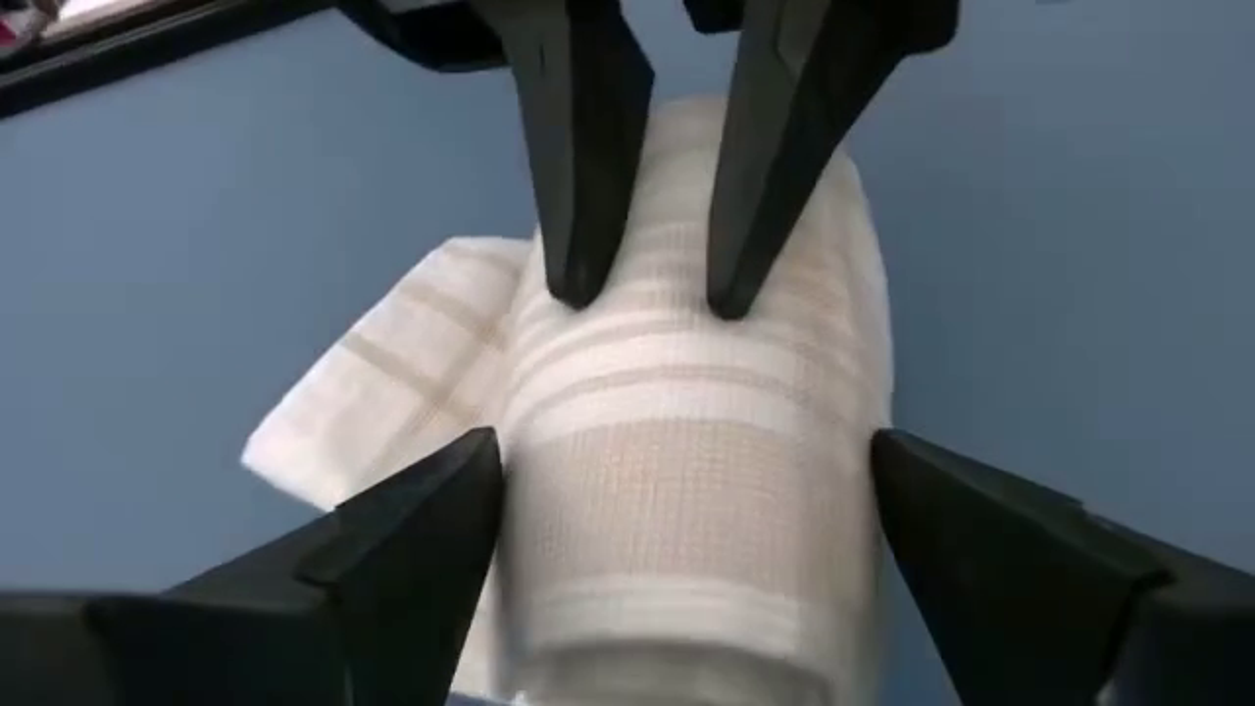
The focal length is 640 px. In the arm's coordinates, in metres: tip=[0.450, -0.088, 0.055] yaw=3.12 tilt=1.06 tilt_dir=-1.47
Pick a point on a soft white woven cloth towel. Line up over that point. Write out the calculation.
Soft white woven cloth towel: at (685, 471)
Going straight down, the gripper lands at: (691, 471)
Gap right in the image ≈ 0.000 m
Gap up in the image ≈ -0.009 m
Image right, in the arm's axes = (cos(yaw), sin(yaw)) = (cos(3.12), sin(3.12)) = (-1.000, 0.022)
Image up, in the arm's axes = (-sin(yaw), cos(yaw)) = (-0.022, -1.000)
Move = gap right × image right + gap up × image up = 0.000 × (-1.000, 0.022) + (-0.009) × (-0.022, -1.000) = (0.000, 0.009) m
New position = tip + move = (0.450, -0.088) + (0.000, 0.009) = (0.450, -0.079) m
Distance to move = √(0.000² + 0.009²) = 0.009 m
Lined up before the move (within 0.02 m)? 0.009 < 0.02, so yes
